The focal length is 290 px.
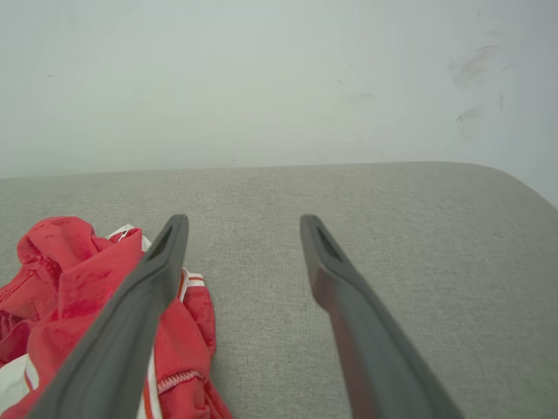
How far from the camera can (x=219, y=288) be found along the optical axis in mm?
266

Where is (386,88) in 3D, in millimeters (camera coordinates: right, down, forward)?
(203, -231, 562)

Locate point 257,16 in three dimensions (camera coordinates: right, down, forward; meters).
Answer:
(-0.038, -0.341, 0.489)

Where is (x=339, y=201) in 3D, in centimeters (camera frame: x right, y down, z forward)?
(7.7, -1.1, 38.1)

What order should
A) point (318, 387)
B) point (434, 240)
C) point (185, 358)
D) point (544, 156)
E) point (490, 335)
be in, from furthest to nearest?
point (544, 156)
point (434, 240)
point (490, 335)
point (318, 387)
point (185, 358)

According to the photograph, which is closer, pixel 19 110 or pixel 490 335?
pixel 490 335

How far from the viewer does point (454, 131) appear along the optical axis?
0.610 metres

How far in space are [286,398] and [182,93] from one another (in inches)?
21.88

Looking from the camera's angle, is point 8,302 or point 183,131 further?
point 183,131

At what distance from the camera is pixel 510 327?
24.4 cm

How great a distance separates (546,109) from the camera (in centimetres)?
58.2

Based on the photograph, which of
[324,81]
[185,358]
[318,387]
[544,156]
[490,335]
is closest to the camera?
[185,358]

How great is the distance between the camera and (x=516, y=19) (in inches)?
19.63

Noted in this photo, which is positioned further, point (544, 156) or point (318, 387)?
point (544, 156)

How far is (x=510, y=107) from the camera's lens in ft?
1.907

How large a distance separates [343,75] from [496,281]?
0.424 metres

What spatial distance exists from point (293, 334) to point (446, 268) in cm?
16.7

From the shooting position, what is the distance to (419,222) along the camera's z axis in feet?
1.148

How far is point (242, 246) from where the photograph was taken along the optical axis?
0.310 m

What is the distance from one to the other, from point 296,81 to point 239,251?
15.41 inches

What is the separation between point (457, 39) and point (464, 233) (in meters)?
0.385

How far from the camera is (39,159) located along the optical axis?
63.8 cm

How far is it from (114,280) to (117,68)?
1.717 ft
